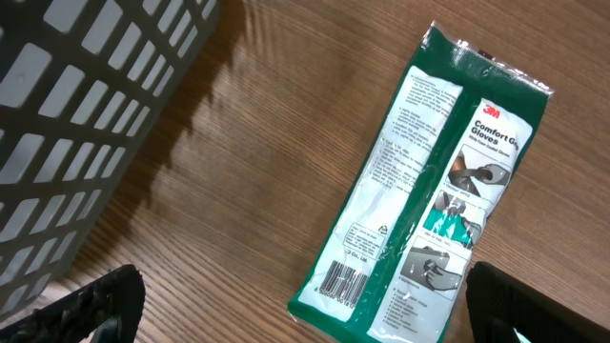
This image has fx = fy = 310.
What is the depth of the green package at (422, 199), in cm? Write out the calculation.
Real size ≈ 12.3 cm
Endpoints: (361, 169), (483, 230)
Size in pixels = √((483 − 361)² + (230 − 169)²) = 136 px
Distance = focal length × real size / size in pixels = 310 × 12.3 / 136 = 28.0 cm
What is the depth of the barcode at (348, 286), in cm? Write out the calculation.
Real size ≈ 3.5 cm
Endpoints: (326, 276), (361, 292)
Size in pixels = √((361 − 326)² + (292 − 276)²) = 38 px
Distance = focal length × real size / size in pixels = 310 × 3.5 / 38 = 28.6 cm
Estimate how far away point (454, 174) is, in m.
0.280
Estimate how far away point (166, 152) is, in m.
0.285
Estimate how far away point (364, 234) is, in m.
0.273
